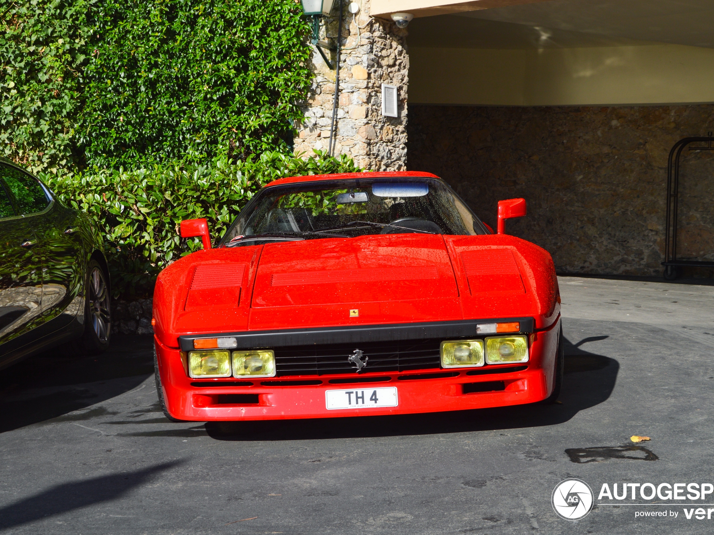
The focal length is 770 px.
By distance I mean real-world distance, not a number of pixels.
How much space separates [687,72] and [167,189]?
796 cm

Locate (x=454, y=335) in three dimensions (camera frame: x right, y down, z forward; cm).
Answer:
(41, 29, 328)

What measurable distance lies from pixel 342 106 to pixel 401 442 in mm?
5991

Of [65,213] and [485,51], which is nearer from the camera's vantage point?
[65,213]

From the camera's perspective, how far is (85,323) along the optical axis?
5506mm

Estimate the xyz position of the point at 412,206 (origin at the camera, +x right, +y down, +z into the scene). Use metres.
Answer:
(0.34, -0.37, 4.68)

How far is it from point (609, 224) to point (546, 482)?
34.8 feet

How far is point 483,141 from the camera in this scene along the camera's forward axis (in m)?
13.6

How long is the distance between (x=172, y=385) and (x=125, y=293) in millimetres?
3978

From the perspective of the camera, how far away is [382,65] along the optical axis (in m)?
8.99

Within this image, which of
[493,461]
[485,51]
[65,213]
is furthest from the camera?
[485,51]

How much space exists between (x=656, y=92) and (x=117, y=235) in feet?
27.2

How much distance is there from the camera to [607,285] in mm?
10437

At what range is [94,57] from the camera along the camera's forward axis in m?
9.11

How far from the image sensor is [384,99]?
9012 millimetres

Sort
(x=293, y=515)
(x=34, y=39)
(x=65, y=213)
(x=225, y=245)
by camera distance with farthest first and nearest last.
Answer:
(x=34, y=39)
(x=65, y=213)
(x=225, y=245)
(x=293, y=515)

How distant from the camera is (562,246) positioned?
13298 mm

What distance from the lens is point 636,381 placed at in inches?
183

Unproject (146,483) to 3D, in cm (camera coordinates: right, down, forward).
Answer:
(-85, 88, 312)

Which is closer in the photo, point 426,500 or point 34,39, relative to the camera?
point 426,500

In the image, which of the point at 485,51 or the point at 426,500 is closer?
the point at 426,500

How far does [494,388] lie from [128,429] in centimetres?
189

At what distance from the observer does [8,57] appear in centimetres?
918
